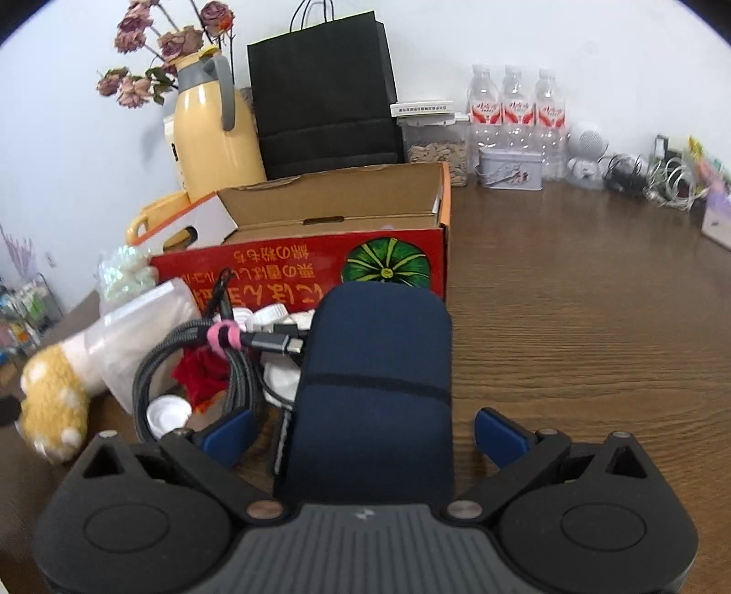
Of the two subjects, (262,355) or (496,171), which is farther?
(496,171)

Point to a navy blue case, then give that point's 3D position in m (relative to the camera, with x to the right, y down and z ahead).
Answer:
(374, 365), at (0.004, 0.015, 0.147)

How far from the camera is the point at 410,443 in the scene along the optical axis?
0.398ft

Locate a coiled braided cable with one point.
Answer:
(237,370)

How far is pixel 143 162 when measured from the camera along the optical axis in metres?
0.717

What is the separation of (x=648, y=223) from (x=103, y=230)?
1451 mm

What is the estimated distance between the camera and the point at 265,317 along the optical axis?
0.656ft

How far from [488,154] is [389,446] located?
0.507 meters

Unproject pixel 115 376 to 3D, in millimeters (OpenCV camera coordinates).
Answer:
(-162, 30, 174)

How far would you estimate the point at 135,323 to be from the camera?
17.8cm

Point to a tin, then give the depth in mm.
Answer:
(509, 169), 467 mm

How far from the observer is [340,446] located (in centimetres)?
12.2

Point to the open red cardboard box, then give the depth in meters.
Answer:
(283,269), 0.227 meters

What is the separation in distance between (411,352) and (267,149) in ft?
1.861

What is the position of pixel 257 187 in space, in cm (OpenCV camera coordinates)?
(-14.8, -19.5, 41.9)

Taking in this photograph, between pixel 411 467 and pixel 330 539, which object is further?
pixel 411 467

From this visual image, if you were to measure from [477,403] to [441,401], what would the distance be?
0.154 feet

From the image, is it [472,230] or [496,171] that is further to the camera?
[496,171]

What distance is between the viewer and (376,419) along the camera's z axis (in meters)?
0.130

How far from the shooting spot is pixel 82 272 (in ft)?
3.422

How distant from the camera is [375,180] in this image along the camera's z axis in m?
0.388
